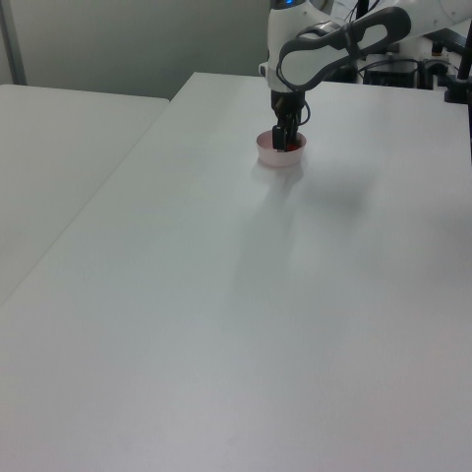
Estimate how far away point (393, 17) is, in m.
1.004
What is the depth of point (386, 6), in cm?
101.4
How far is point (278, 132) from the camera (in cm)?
132.8
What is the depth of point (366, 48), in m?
1.053
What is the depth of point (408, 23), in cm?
100.3
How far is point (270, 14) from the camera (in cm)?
121.8
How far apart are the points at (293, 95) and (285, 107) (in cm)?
3.2
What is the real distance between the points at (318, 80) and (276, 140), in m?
0.226
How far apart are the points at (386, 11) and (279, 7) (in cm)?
25.2
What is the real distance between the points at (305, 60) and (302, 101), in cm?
20.9
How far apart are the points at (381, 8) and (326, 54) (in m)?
0.116
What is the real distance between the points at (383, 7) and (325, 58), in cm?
12.7
